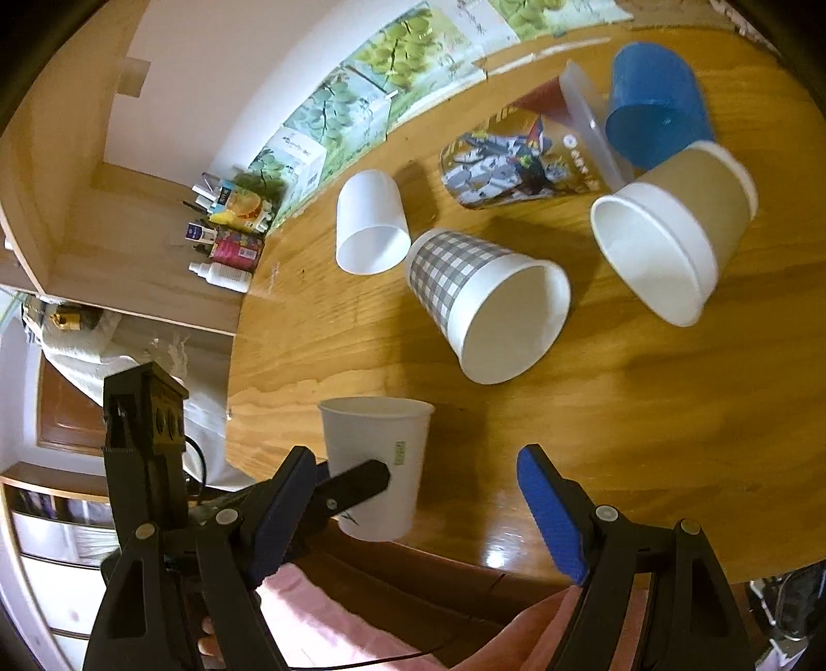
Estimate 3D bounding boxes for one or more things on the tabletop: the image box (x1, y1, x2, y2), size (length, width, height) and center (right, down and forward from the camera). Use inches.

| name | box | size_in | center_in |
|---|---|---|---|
| printed plastic cup | [405, 229, 570, 385] | [3.3, 2.7, 2.7] | [1.4, -0.7, 7.0] |

